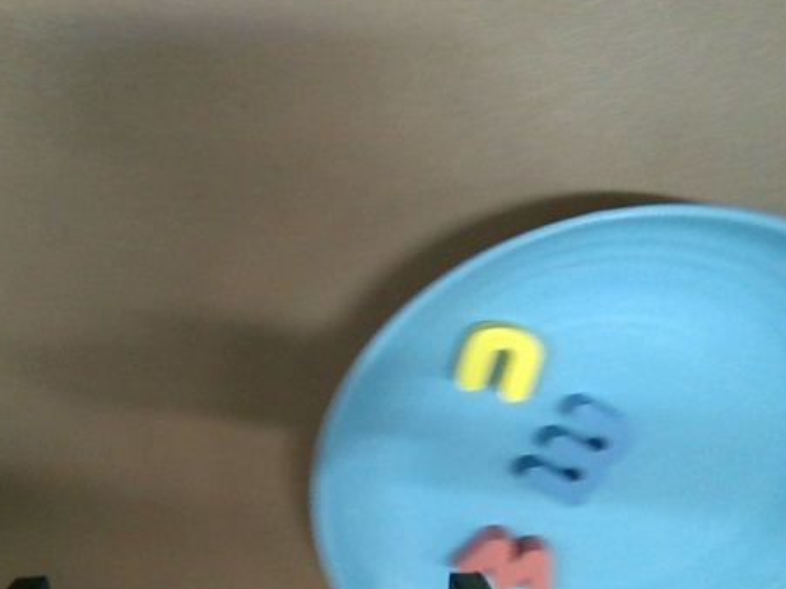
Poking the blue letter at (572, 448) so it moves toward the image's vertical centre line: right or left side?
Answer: Right
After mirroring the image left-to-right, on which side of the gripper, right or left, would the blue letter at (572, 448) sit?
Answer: Left
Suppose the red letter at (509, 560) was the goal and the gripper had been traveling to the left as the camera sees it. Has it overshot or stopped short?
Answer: Overshot
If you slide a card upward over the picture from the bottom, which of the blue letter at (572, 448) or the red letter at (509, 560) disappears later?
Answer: The blue letter
